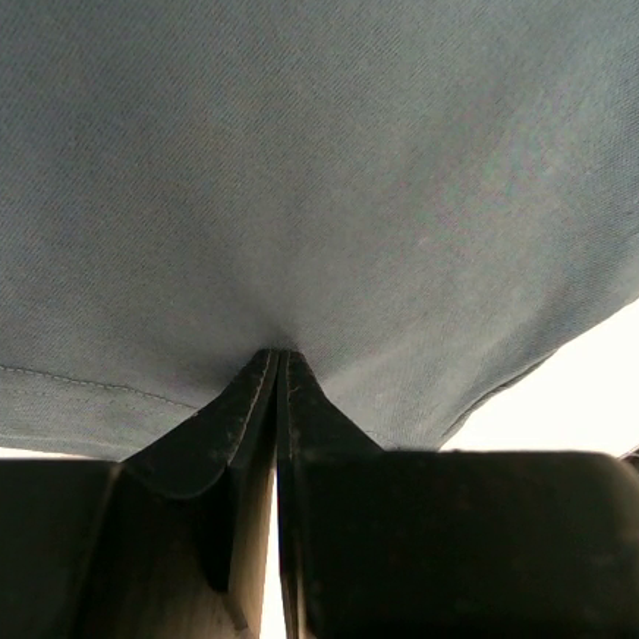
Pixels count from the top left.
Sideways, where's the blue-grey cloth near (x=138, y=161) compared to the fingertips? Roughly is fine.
1in to the left.
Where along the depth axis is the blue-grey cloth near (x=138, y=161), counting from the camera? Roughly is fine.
~4in.
